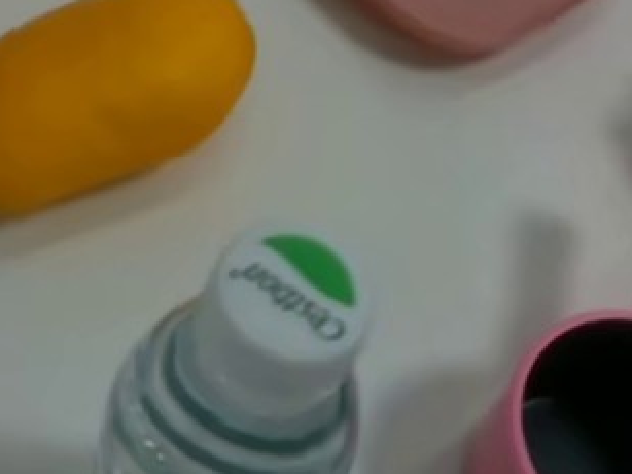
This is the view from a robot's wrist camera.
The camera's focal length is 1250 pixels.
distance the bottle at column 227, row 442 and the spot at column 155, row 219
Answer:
6.2 inches.
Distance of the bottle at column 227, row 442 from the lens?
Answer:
10.4 inches.
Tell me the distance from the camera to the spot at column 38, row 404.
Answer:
14.5 inches.
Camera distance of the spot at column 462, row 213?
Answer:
17.1 inches.
